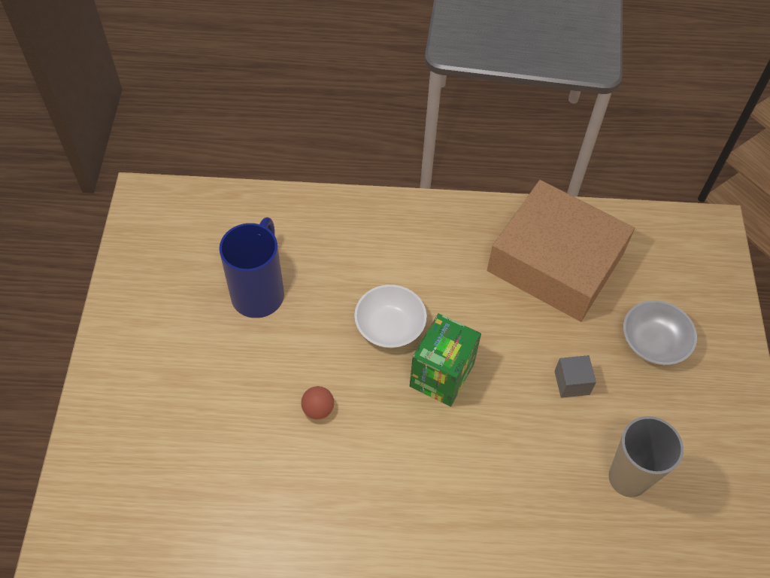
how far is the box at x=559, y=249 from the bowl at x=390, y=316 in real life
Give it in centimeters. 23.3 centimetres
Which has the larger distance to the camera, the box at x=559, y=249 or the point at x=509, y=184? The point at x=509, y=184
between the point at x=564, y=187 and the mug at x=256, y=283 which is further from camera The point at x=564, y=187
